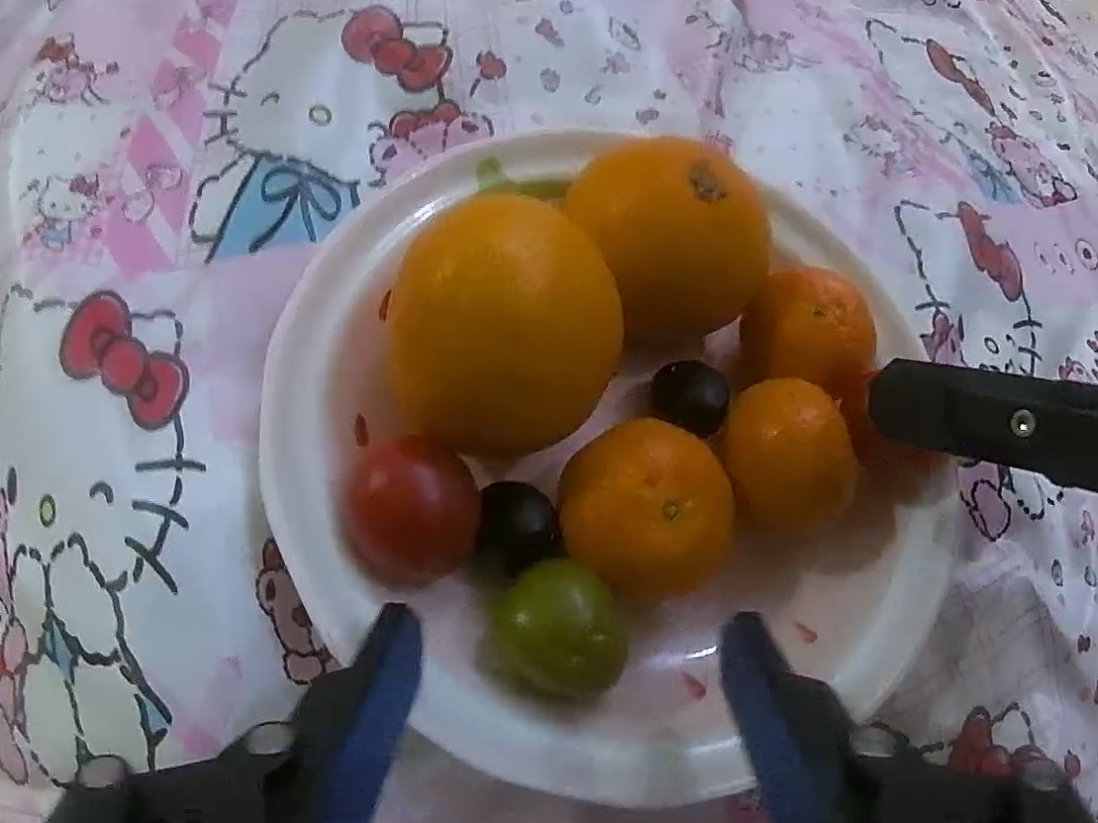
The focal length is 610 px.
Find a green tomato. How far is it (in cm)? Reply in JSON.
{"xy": [556, 633], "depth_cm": 12.6}
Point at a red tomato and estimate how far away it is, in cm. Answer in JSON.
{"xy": [414, 507], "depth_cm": 12.6}
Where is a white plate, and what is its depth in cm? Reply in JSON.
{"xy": [853, 601], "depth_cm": 15.7}
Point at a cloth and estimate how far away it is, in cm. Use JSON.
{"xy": [149, 87], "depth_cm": 15.8}
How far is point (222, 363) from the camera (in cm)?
14.6
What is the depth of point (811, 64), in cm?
23.4
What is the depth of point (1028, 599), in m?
0.173
